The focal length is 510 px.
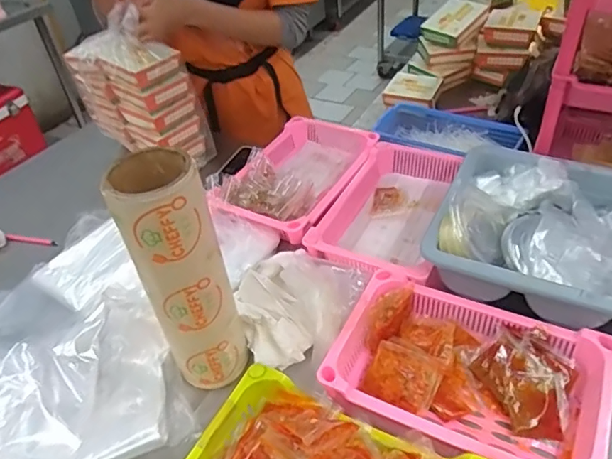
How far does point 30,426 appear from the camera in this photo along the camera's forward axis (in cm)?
61.9

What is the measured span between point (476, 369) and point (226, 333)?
30.4 cm

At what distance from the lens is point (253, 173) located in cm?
92.9

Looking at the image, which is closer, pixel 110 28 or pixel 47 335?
pixel 47 335

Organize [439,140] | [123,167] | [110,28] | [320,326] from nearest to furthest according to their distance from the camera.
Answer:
1. [123,167]
2. [320,326]
3. [110,28]
4. [439,140]

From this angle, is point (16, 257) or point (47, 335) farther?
point (16, 257)

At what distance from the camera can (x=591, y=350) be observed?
1.993 ft

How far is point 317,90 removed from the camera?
8.742 ft

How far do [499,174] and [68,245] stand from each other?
711mm

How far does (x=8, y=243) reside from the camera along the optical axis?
2.961 feet

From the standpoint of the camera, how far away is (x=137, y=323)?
667 millimetres

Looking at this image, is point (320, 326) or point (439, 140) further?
point (439, 140)

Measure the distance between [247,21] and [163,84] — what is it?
0.211 meters

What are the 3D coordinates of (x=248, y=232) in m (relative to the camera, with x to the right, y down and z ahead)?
(-0.091, 0.005, 0.810)

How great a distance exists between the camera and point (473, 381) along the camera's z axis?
2.033ft

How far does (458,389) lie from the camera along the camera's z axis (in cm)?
61.0

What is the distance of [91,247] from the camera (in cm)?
83.5

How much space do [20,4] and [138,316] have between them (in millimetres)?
1670

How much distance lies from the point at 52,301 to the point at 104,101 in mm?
393

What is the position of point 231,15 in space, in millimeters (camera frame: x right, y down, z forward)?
(-140, -401, 961)

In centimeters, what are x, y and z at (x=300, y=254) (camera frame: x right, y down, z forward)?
(-0.8, 3.8, 78.6)

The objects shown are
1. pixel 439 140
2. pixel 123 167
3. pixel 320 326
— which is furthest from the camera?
pixel 439 140

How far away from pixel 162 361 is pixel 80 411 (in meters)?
0.110
